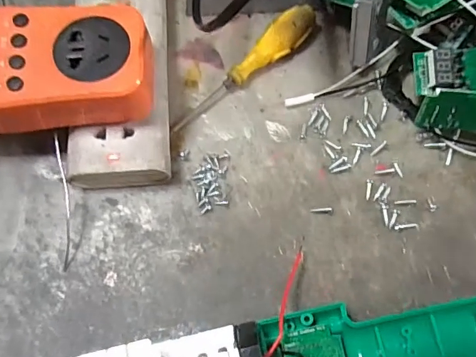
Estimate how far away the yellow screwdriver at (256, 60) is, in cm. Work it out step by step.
Edges: (175, 136), (307, 5)
Physical size parallel to the image plane ~ 13.1 cm
Apparent size = sqrt((307 - 175)**2 + (136 - 5)**2) = 186 px
Focal length ~ 430 px
Distance = focal length * physical size / apparent size = 430 * 13.1 / 186 = 30.3 cm
